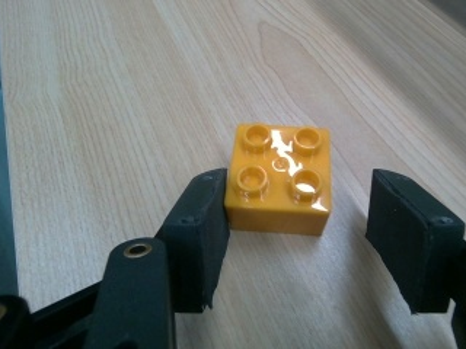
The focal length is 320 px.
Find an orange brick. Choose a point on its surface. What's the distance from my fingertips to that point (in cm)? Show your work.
Where the fingertips would meet: pixel (297, 192), depth ≈ 11.2 cm
Orange brick: pixel (278, 185), depth ≈ 8.7 cm
Forward = object depth - fingertip depth = 8.7 - 11.2 = -2.5 cm
Right of the fingertips ≈ -0.7 cm
Down from the fingertips ≈ -0.4 cm
Straight-line distance = sqrt(forward^2 + right^2 + down^2) = sqrt((-2.5)^2 + (-0.7)^2 + (-0.4)^2) = 2.6 cm
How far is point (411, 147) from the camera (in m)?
0.128
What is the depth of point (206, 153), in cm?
12.6
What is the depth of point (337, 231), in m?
0.109
